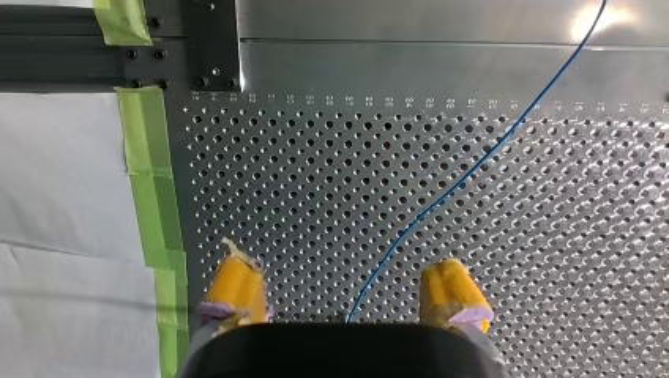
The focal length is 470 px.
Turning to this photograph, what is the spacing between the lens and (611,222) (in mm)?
496

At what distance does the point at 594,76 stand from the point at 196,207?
428 millimetres

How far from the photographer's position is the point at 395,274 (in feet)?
1.793

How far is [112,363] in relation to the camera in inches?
25.78

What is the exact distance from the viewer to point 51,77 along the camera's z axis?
1.664 ft

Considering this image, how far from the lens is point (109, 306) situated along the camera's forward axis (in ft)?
2.021

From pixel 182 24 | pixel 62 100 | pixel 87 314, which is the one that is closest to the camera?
pixel 182 24

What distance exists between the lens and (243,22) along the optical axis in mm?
459

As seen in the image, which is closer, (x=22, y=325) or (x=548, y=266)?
(x=548, y=266)

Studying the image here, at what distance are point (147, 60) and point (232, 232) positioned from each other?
7.99 inches

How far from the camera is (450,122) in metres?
0.473

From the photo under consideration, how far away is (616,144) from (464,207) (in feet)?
0.508

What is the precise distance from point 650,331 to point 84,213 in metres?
0.667

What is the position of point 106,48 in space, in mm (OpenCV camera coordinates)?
(-235, -158, 487)

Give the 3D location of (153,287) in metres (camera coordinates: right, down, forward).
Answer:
(-0.227, 0.106, 0.592)

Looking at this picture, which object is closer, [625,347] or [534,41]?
[534,41]

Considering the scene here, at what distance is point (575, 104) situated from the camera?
0.454 m

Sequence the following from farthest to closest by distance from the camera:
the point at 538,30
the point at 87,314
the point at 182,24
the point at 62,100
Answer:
the point at 87,314 → the point at 62,100 → the point at 182,24 → the point at 538,30

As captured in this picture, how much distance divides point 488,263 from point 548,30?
245mm

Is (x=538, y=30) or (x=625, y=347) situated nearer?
(x=538, y=30)

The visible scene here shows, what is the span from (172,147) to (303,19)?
0.196m

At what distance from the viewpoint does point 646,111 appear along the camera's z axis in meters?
0.450

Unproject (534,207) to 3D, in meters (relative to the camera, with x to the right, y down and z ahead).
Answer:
(0.206, 0.005, 0.497)
